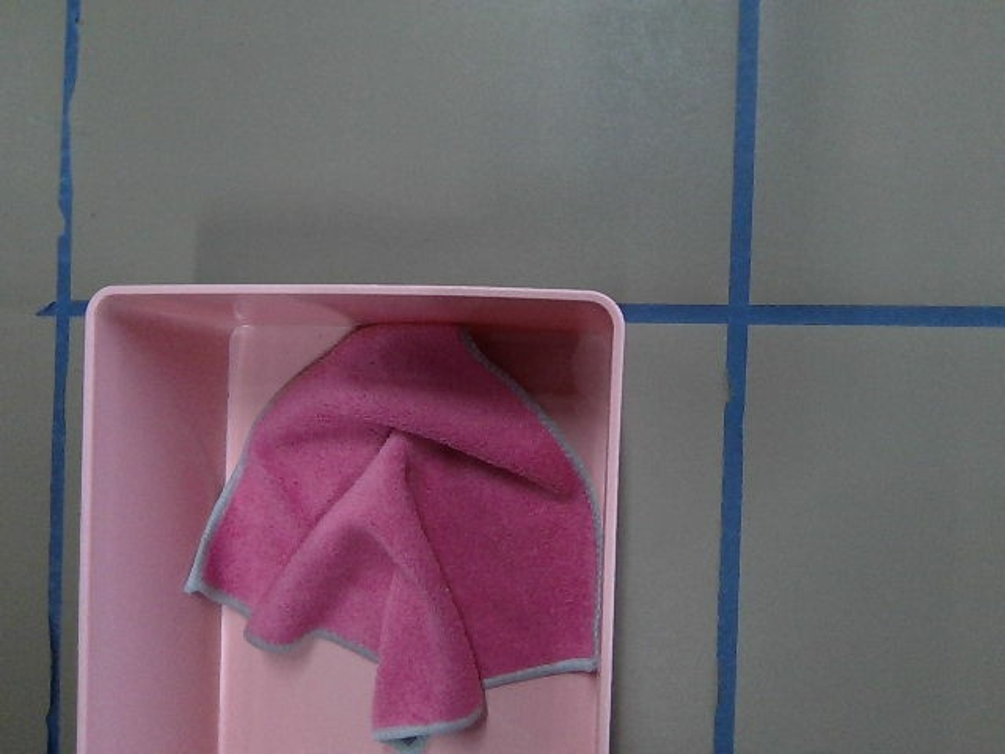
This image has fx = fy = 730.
<question>What's the minimum gripper opening that fits around the cloth at pixel 405,519? I need it in m. Round it.</question>
<answer>0.23m</answer>
